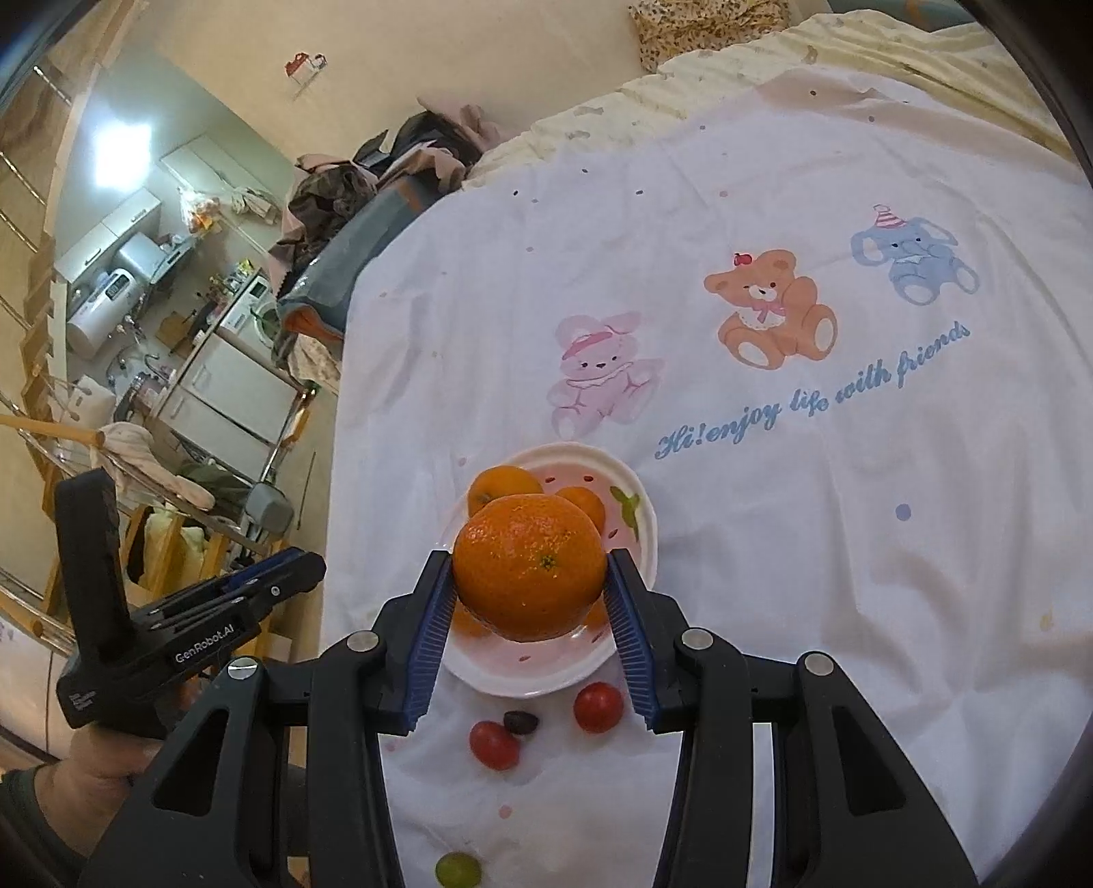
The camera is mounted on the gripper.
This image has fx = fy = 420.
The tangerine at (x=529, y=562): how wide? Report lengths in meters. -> 0.041 meters
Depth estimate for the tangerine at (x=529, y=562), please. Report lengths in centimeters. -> 10.4 centimeters
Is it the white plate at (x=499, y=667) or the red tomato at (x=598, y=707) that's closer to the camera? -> the red tomato
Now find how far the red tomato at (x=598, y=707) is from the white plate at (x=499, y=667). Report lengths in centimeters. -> 8.7 centimeters
